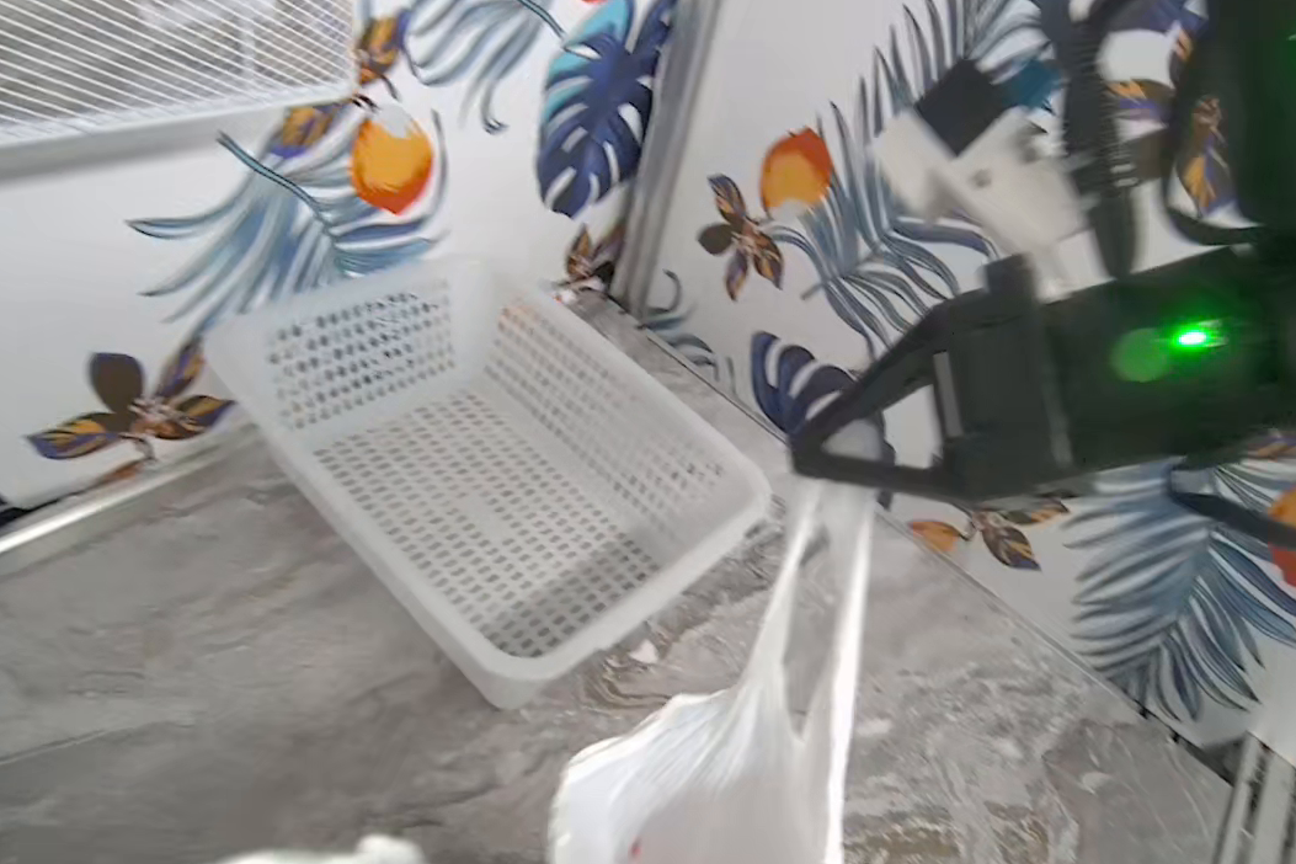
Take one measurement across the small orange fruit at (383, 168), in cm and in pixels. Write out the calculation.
True size ≈ 6.6 cm
Opposite edges: (359, 196), (420, 128)
Size in the image = sqrt((420 - 359)^2 + (196 - 128)^2) = 91 px
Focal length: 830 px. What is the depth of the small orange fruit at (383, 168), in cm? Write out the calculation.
Depth = focal length * true size / size in the image = 830 * 6.6 / 91 = 60.2 cm
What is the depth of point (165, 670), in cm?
50.1
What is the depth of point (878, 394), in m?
0.314
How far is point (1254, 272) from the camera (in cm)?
24.4
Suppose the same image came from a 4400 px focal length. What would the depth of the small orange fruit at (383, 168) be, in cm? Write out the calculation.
Depth = focal length * true size / size in the image = 4400 * 6.6 / 91 = 319.1 cm
